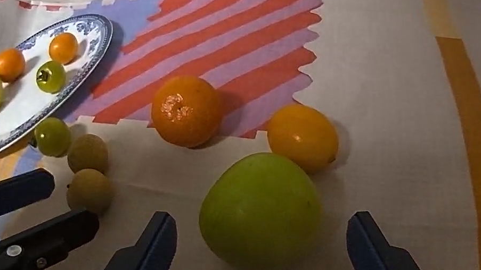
> Let's figure out how wide the green apple near (x=261, y=214) is. A rough figure will do.
About 5cm
> Which of the smaller orange near (x=187, y=114) and the blue-patterned plate is at the front, depth-wise?
The smaller orange
> Let me know the depth of the green apple near (x=261, y=214). A rough figure will do.
About 11cm
